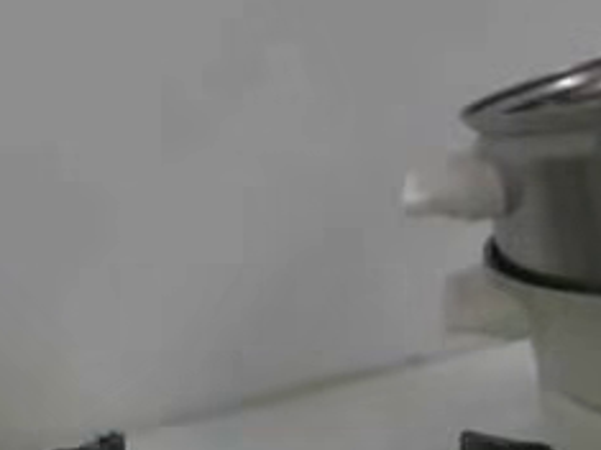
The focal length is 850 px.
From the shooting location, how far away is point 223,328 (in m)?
0.740

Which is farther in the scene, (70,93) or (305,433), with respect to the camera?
(70,93)

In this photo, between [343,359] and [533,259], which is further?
[343,359]

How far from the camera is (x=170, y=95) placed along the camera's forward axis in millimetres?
708

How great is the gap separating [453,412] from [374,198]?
194 millimetres

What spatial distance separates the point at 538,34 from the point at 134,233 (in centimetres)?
37.1

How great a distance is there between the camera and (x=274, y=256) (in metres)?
0.728

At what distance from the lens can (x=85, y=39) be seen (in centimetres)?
70.4

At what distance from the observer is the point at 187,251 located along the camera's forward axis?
28.72 inches

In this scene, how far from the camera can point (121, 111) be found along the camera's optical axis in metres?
0.712

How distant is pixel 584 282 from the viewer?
338 millimetres

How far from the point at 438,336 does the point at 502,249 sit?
34.5cm

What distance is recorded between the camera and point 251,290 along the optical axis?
2.406 ft

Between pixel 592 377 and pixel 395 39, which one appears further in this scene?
pixel 395 39

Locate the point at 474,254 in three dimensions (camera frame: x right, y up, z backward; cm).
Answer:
(14.5, -2.5, -72.2)

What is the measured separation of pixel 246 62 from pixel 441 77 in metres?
0.159

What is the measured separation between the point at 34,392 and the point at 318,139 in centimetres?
34.6

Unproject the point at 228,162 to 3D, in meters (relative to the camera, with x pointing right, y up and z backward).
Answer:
(-0.061, 0.052, -0.716)

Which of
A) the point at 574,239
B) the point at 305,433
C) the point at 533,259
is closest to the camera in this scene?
the point at 574,239

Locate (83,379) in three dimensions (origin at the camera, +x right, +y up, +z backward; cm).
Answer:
(-19.8, -14.1, -75.2)

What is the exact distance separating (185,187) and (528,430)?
33.9 centimetres

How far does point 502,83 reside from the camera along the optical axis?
69.5 cm

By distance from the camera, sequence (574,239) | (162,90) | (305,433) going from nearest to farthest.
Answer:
(574,239) < (305,433) < (162,90)
